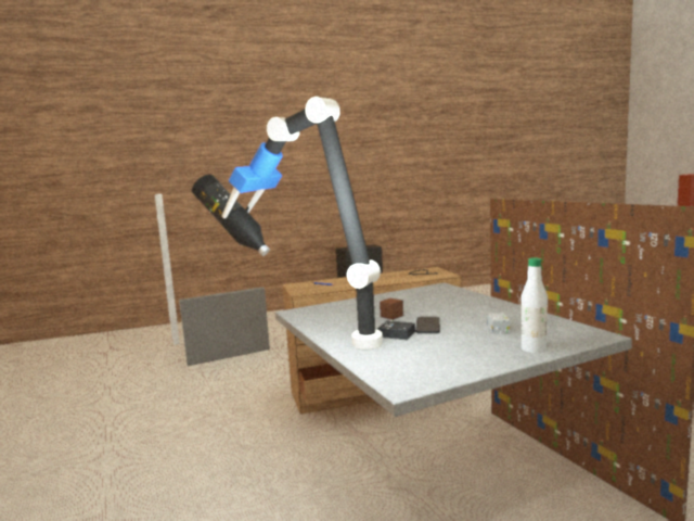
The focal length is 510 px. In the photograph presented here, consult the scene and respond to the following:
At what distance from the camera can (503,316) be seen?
1440mm

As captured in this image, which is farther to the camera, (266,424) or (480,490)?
(266,424)

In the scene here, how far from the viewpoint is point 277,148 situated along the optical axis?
4.646 feet

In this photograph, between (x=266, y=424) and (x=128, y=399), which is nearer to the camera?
(x=266, y=424)

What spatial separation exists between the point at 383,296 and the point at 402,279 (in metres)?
0.608

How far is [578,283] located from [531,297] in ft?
2.048

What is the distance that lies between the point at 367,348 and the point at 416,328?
0.205 m

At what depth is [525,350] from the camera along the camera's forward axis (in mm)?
1275

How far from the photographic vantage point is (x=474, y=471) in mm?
1860

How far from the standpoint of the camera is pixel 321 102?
128.4cm

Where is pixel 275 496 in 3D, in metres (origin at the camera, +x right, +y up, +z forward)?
(-0.249, -0.828, 1.781)

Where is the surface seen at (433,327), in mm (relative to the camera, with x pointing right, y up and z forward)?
(251, -194, 1476)

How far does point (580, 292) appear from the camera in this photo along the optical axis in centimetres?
175.3

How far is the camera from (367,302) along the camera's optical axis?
133.6cm

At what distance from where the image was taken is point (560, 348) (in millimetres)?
1276

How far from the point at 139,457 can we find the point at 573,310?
70.49 inches

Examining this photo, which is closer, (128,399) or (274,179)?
(274,179)
